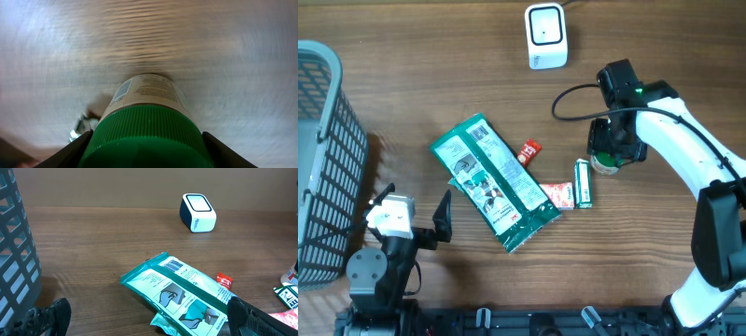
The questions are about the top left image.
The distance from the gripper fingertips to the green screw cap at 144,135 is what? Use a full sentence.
The straight-line distance between the gripper tips and the green screw cap at 144,135 is 4.1 cm.

